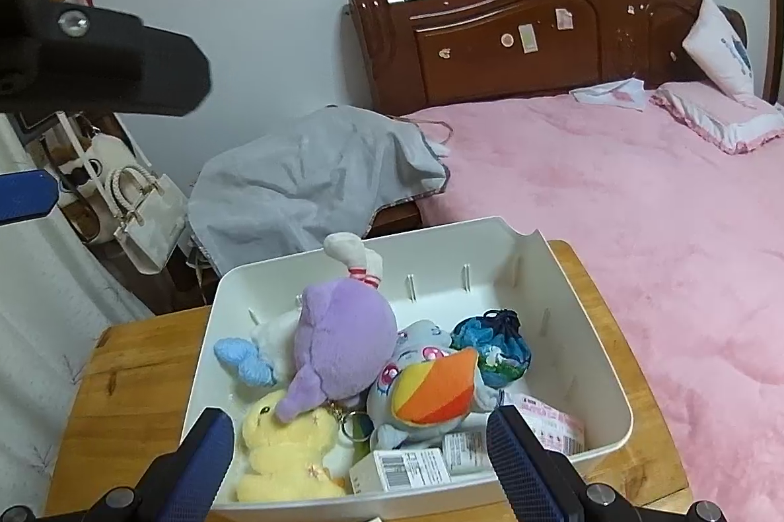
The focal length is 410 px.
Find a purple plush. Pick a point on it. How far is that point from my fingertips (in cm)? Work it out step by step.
Where the fingertips would meet: at (363, 409), depth ~ 12.9 cm
Purple plush: at (346, 328), depth ~ 28.9 cm
Forward = object depth - fingertip depth = 28.9 - 12.9 = 16.0 cm
Right of the fingertips ~ -1.1 cm
Down from the fingertips ~ -1.5 cm
Straight-line distance = sqrt(forward**2 + right**2 + down**2) = sqrt(16.0**2 + (-1.1)**2 + (-1.5)**2) = 16.1 cm
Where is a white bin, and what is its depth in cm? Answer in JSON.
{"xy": [445, 274], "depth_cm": 40.3}
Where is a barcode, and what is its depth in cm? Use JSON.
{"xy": [393, 468], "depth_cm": 25.6}
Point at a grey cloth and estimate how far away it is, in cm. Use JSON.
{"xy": [320, 176], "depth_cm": 81.7}
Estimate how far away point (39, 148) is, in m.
0.635
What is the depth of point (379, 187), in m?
0.800
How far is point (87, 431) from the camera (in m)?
0.400
